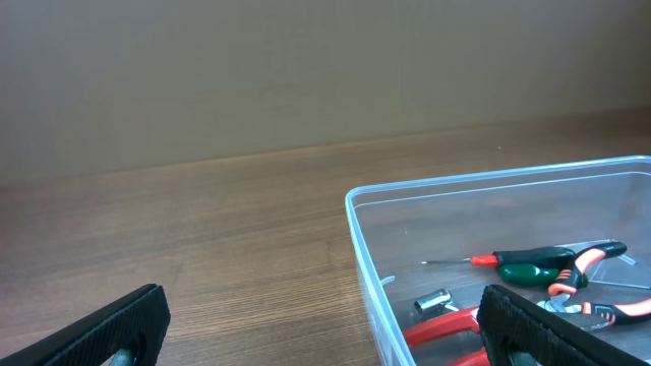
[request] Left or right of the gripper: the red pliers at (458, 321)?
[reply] Right.
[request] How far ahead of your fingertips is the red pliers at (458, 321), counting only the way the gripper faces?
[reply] Approx. 11.1 cm.
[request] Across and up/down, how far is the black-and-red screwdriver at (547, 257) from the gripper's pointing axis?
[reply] 21.3 cm to the right / 12.9 cm down.
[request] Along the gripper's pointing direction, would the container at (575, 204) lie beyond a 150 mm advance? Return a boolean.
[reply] True
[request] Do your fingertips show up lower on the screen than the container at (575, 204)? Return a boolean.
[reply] True.
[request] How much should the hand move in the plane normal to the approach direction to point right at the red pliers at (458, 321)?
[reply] 10.3 cm to the right / 13.5 cm down.
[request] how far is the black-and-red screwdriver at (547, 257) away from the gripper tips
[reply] Approx. 30.7 cm.
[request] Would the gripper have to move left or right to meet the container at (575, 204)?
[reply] Right.
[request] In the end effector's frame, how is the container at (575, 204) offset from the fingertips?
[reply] 25.4 cm to the right / 9.3 cm down / 22.0 cm forward.
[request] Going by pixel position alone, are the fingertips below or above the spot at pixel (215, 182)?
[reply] Below.
